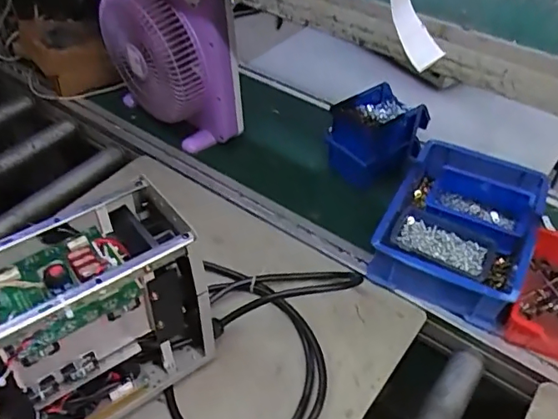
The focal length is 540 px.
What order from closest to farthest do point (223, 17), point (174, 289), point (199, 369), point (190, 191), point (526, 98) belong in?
point (526, 98), point (174, 289), point (199, 369), point (223, 17), point (190, 191)

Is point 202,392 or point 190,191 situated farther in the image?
point 190,191

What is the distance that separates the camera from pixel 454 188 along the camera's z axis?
0.91m

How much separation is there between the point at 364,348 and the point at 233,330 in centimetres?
18.5

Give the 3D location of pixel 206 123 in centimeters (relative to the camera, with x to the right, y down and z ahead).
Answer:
(-13.6, -16.2, 100.4)

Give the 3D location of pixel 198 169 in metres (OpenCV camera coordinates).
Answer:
(-0.149, -0.074, 0.994)

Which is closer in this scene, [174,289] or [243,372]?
[174,289]

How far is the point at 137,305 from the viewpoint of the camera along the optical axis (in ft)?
1.92

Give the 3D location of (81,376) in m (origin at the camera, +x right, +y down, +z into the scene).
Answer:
(-0.220, 0.185, 0.590)

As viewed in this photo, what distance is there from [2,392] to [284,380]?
35.5cm

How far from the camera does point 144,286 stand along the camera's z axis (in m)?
0.57

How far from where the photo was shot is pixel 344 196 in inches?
41.73

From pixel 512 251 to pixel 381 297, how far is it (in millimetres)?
216

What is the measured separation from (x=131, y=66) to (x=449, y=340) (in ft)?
2.39

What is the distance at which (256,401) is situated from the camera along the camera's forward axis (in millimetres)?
694

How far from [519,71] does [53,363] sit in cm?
57.8

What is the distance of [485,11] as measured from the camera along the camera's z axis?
2.021ft

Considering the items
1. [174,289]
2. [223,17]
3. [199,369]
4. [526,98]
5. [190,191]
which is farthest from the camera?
[190,191]

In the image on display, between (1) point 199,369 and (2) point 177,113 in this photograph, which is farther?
(2) point 177,113

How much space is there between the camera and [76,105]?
1.11m

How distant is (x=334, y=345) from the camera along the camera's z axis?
29.96 inches

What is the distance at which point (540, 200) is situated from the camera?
0.87 meters

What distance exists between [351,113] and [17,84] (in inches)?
31.40
